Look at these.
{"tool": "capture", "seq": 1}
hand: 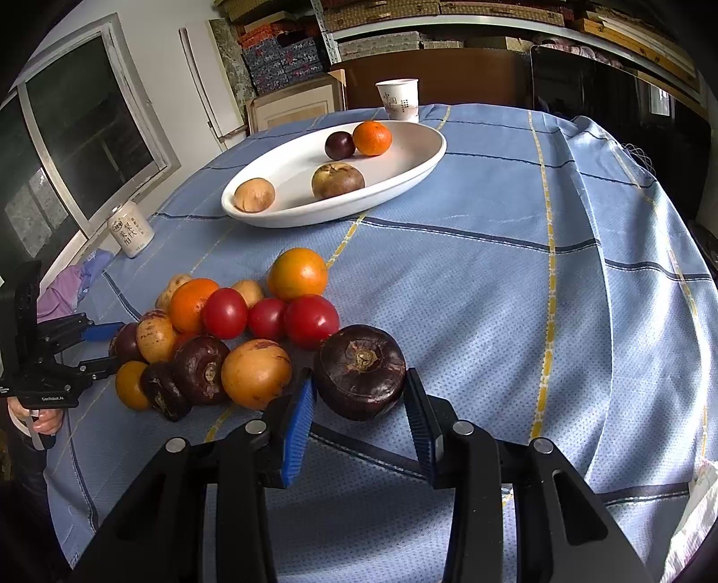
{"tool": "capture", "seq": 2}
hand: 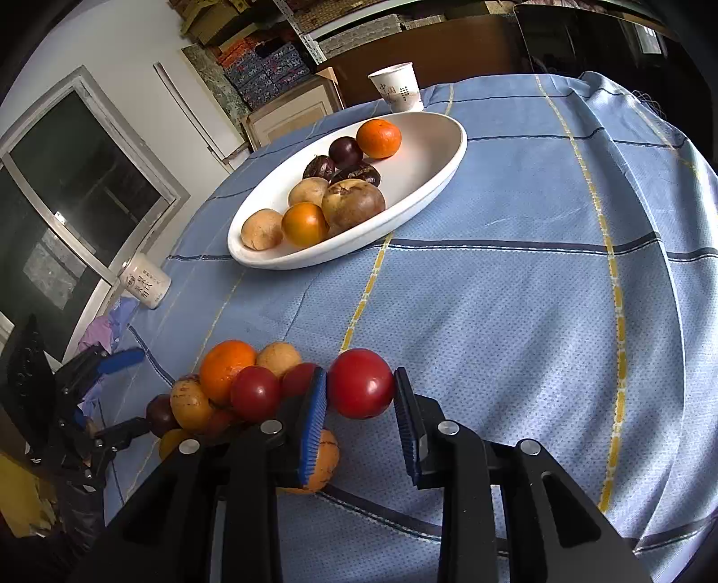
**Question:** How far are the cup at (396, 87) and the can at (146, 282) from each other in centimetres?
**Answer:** Around 48.1 centimeters

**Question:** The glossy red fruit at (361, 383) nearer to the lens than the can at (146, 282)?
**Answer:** Yes

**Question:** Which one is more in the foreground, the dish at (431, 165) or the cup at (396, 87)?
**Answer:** The dish

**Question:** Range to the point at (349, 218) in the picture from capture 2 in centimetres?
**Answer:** Around 17.9 centimeters

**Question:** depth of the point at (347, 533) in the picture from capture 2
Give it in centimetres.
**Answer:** Around 10.0 centimeters

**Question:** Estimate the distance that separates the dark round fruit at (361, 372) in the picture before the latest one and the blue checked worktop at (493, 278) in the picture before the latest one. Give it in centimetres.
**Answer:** Around 10.9 centimeters

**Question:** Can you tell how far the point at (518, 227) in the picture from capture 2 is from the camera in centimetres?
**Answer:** Around 15.7 centimeters

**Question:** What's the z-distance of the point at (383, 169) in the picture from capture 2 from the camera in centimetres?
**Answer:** Around 25.8 centimeters

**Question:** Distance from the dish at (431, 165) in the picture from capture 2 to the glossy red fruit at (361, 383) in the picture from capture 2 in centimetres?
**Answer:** Around 20.9 centimeters

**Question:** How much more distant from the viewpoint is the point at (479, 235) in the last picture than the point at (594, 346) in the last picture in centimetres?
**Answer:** Around 6.9 centimeters

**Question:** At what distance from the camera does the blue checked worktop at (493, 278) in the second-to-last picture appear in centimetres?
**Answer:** Around 16.1 centimeters

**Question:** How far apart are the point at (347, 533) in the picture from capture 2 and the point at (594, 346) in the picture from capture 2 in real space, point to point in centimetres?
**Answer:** Around 15.1 centimeters

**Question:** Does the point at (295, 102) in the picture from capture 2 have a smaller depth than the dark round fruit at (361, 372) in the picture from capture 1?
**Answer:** No

